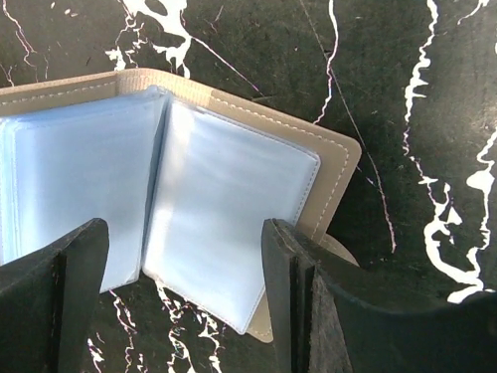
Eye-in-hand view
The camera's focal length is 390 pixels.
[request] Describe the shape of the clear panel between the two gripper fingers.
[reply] It is roughly rectangular.
[request] Would a 3 cm advance of the TCP along its approach vector fall short of the card holder at x=160, y=193? Answer yes or no.
[reply] No.
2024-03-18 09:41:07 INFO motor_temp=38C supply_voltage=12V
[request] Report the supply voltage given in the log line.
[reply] The supply voltage is 12 V.
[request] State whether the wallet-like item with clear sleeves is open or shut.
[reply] Open
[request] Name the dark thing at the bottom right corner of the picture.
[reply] A black gripper finger
